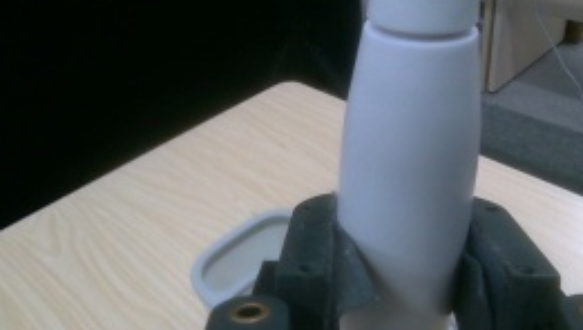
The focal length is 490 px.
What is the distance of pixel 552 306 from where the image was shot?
6.8cm

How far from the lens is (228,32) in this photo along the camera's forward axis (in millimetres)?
1278

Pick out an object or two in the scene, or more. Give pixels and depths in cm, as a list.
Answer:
- toothbrush [412,210]: 8.0 cm
- holder cup [235,255]: 28.7 cm

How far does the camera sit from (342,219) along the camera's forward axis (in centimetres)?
9.0

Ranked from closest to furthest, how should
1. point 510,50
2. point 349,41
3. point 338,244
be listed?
point 338,244 → point 349,41 → point 510,50

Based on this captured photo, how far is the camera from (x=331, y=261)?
7.8 cm

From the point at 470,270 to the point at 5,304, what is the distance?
455 millimetres

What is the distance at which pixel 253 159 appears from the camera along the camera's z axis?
0.540 meters

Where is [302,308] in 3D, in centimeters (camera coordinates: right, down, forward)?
(0.2, 2.2, 7.3)

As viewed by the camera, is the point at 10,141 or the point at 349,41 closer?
the point at 10,141

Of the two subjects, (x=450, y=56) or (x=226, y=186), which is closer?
(x=450, y=56)

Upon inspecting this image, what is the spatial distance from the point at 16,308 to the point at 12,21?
0.695 m

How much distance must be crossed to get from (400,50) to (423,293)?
44 millimetres

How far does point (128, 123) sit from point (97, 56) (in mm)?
161

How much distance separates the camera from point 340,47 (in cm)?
149.9

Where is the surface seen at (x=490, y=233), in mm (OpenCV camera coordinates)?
(36, 12, 83)

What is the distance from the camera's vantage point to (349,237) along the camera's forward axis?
0.291ft

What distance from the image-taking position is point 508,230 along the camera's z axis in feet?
0.275
